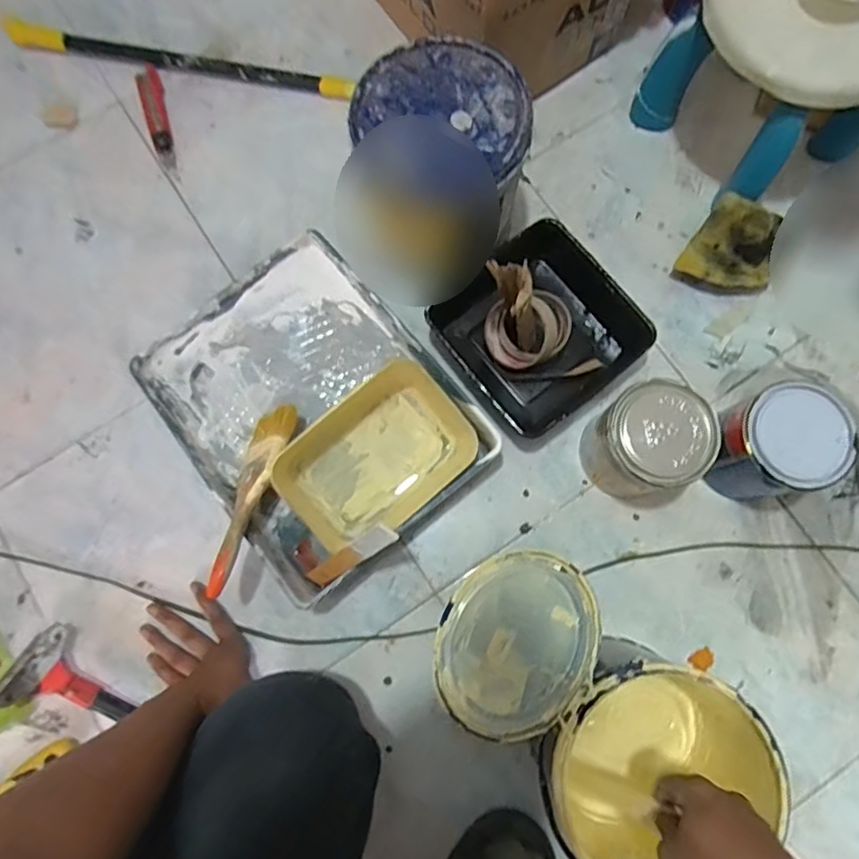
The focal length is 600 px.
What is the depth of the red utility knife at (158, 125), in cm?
81.2
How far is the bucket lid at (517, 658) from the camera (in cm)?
56.5
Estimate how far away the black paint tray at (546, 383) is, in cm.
70.3
